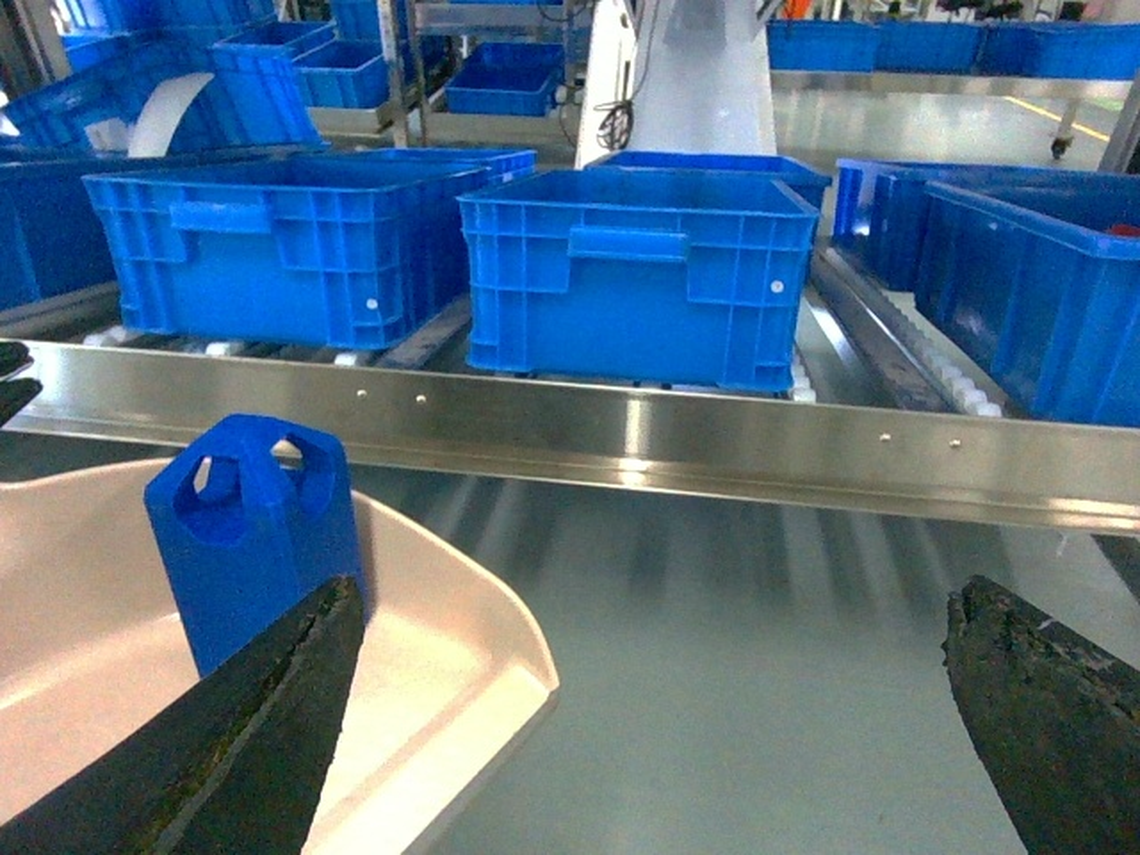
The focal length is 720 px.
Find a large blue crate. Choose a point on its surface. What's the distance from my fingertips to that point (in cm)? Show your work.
Where the fingertips would meet: at (642, 604), depth ≈ 10.1 cm
Large blue crate: at (635, 275), depth ≈ 62.9 cm
Forward = object depth - fingertip depth = 62.9 - 10.1 = 52.8 cm
Right of the fingertips ≈ 4.1 cm
Down from the fingertips ≈ -17.1 cm
Straight-line distance = √(forward² + right² + down²) = √(52.8² + 4.1² + (-17.1)²) = 55.7 cm
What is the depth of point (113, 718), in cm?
22.5
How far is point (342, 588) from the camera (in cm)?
9.4
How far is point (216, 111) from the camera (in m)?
1.187
